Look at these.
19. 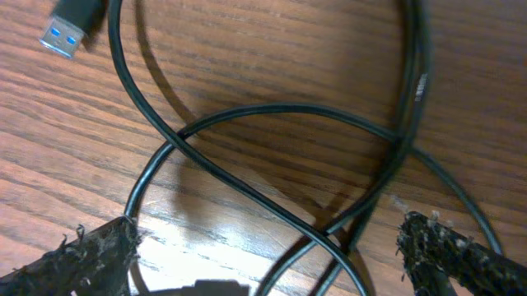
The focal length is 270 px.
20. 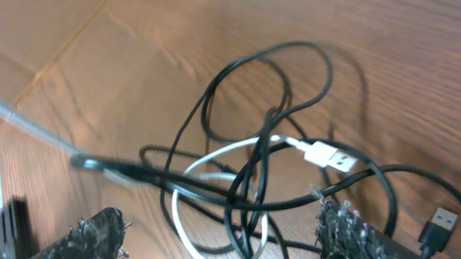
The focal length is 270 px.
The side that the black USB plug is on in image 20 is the right.
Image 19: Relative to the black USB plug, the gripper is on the right.
